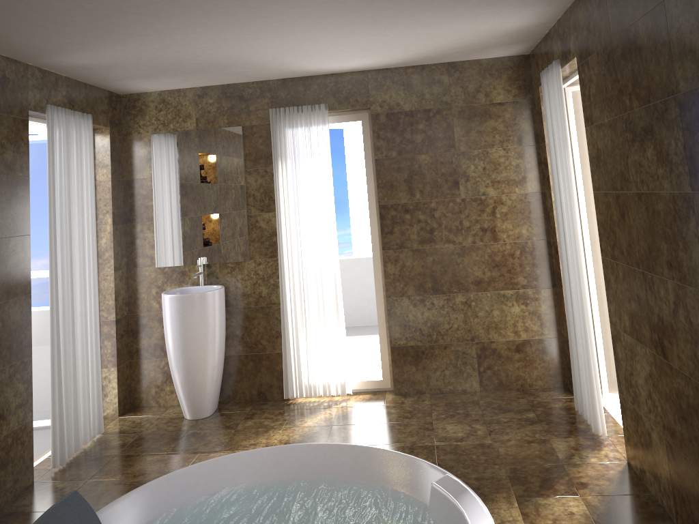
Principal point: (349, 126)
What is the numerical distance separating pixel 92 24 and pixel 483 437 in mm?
3272

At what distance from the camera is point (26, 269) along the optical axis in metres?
3.54

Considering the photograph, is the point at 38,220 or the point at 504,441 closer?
the point at 504,441

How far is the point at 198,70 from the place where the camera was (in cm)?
429

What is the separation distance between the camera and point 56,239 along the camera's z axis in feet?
12.4

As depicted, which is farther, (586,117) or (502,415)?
(502,415)

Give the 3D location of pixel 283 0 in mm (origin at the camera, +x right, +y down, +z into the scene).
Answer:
(-328, -627, 2934)

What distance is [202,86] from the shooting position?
485cm

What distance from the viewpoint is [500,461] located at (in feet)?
9.76

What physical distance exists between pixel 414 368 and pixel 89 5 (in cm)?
337

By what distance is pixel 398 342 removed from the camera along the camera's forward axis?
14.7 feet

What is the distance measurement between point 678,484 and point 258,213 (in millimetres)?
3158

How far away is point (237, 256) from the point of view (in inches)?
183

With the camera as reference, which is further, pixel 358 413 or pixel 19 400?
pixel 358 413

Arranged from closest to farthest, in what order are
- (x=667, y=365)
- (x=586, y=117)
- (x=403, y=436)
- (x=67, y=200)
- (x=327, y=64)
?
1. (x=667, y=365)
2. (x=586, y=117)
3. (x=403, y=436)
4. (x=67, y=200)
5. (x=327, y=64)

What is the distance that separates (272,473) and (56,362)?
5.13ft

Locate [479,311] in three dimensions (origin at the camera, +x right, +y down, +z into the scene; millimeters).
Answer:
(977, 1391, 4431)

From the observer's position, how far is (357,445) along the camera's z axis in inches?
122

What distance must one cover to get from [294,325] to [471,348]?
134cm

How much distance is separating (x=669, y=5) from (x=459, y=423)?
2913mm

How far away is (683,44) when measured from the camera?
2.09 meters

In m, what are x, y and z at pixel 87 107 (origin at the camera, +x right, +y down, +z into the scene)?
(-1.95, -0.14, 4.38)

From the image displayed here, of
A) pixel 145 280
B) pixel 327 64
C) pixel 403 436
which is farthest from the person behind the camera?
pixel 145 280
